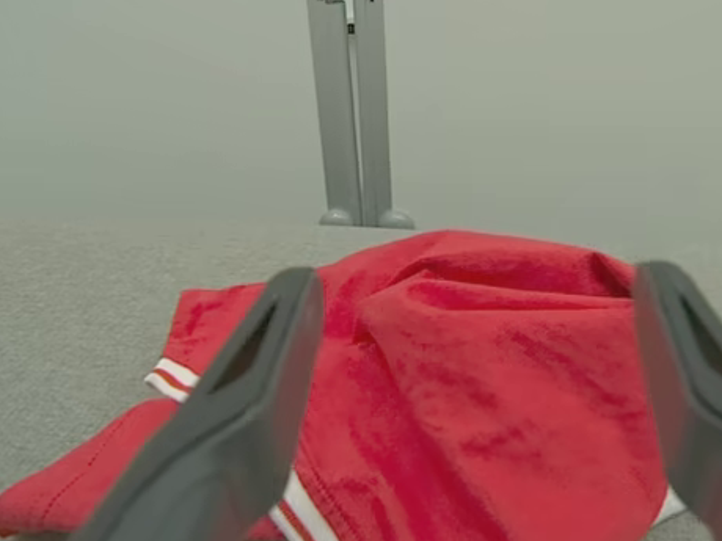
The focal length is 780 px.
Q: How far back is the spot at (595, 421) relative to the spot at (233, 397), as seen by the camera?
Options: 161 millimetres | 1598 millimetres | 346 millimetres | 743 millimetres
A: 161 millimetres
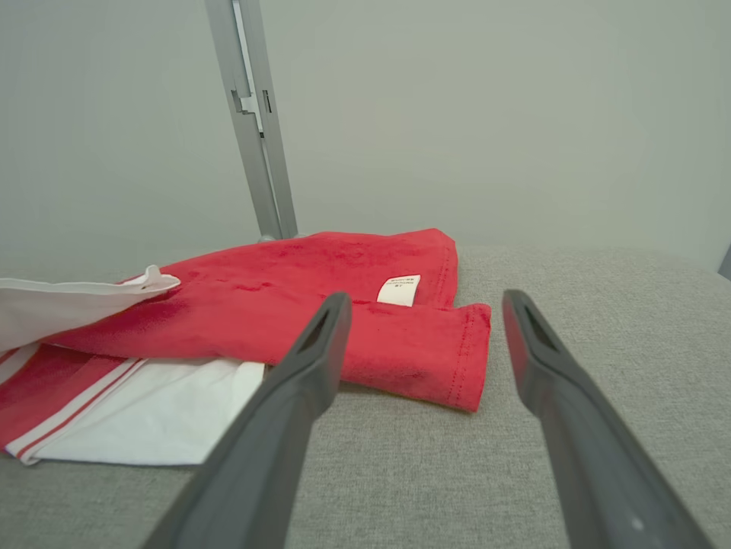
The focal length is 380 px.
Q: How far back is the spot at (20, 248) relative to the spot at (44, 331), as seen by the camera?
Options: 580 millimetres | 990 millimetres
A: 580 millimetres
